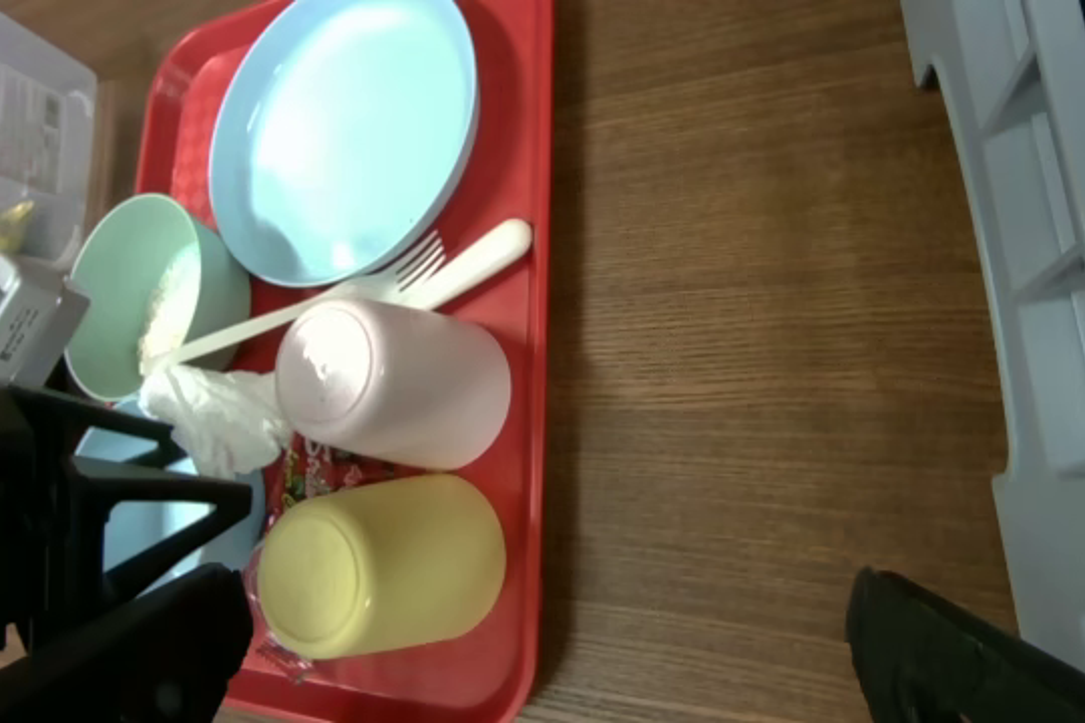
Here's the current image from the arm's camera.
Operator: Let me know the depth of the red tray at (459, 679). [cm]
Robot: Depth: 29.4 centimeters.
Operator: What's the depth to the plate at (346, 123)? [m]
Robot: It's 0.377 meters away.
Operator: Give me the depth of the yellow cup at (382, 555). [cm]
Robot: It's about 23.0 centimeters away.
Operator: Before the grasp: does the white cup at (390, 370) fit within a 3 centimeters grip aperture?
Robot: no
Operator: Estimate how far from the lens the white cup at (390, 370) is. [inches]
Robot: Around 9.3 inches.
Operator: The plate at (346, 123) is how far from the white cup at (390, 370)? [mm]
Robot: Estimated: 208 millimeters.
